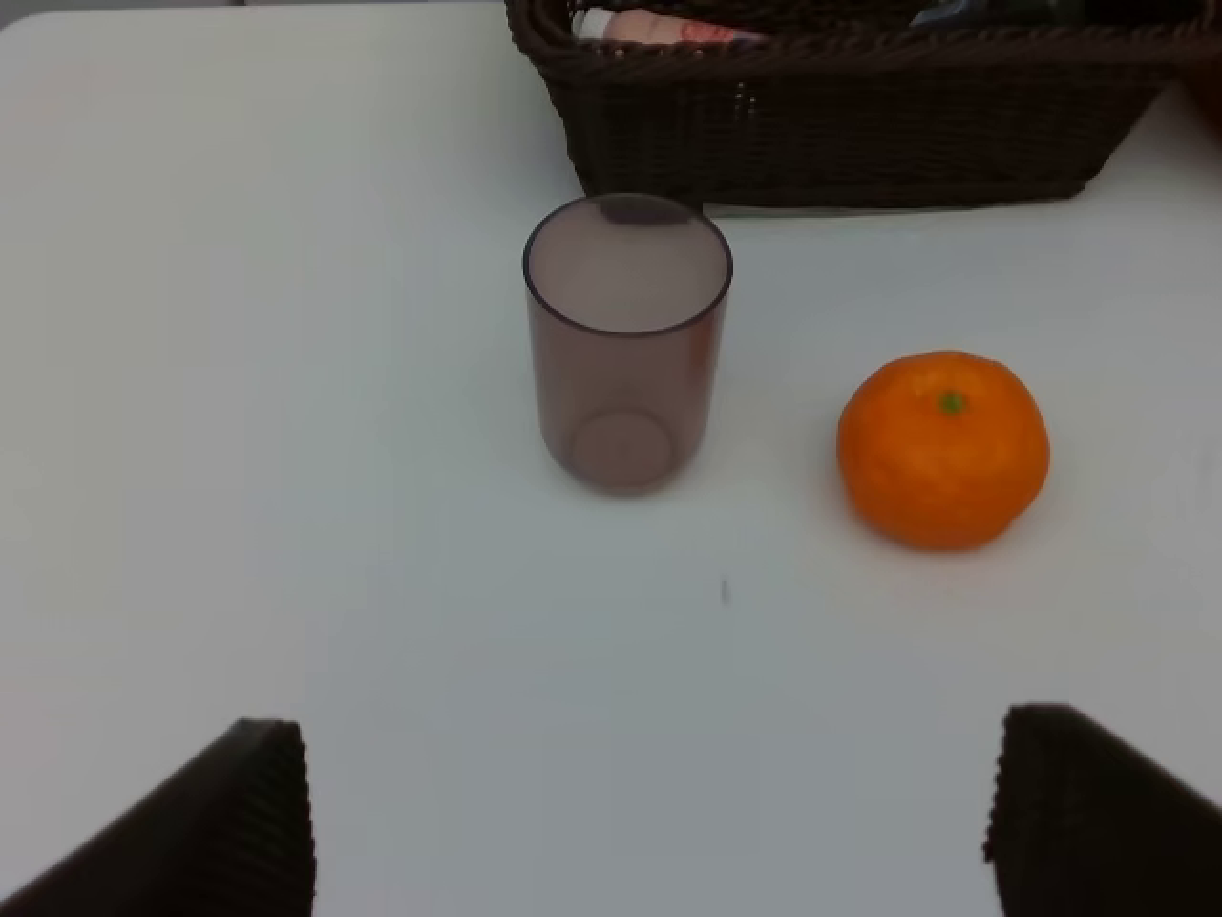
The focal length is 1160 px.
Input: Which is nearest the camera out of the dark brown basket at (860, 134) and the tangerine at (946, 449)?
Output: the tangerine
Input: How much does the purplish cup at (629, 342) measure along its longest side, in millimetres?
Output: 111 millimetres
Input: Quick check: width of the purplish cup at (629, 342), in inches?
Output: 2.5 inches
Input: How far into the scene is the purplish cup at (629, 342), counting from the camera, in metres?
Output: 0.369 metres
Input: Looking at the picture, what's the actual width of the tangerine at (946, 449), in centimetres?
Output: 7.3 centimetres
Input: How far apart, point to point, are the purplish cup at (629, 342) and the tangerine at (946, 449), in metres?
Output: 0.119 metres
